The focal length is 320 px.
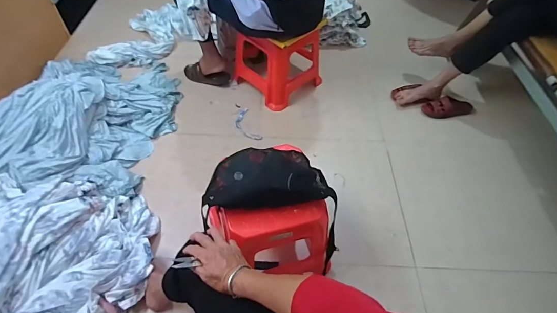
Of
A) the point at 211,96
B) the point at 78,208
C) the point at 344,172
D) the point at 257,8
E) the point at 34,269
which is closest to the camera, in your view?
the point at 34,269

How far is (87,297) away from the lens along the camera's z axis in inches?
32.40

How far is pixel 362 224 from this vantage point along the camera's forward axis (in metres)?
1.11

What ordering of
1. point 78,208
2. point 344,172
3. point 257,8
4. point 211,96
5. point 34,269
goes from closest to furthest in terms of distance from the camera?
point 34,269
point 78,208
point 257,8
point 344,172
point 211,96

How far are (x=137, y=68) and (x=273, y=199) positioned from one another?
120.2 centimetres

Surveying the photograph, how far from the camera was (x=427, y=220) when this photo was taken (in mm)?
1152

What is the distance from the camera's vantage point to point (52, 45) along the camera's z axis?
63.61 inches

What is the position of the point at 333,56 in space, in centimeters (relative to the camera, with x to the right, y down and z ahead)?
(30.1, -55.4, 179.1)

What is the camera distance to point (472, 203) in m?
1.23

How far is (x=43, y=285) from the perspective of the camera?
0.83 metres

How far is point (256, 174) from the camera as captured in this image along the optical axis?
74.5cm

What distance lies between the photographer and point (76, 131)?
1.12 meters

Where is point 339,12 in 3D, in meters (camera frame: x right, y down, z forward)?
(0.309, -0.732, 1.653)

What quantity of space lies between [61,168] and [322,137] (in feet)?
3.04

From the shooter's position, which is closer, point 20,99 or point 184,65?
point 20,99

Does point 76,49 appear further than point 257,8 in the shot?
Yes

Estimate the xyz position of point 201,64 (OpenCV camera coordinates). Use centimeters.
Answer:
(-34.6, -41.4, 145.8)

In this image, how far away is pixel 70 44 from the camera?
1.69 meters

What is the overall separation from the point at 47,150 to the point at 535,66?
1710 millimetres

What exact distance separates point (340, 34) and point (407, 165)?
82.8 cm

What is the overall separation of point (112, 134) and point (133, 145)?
0.281ft

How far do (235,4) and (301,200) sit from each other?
0.72 meters
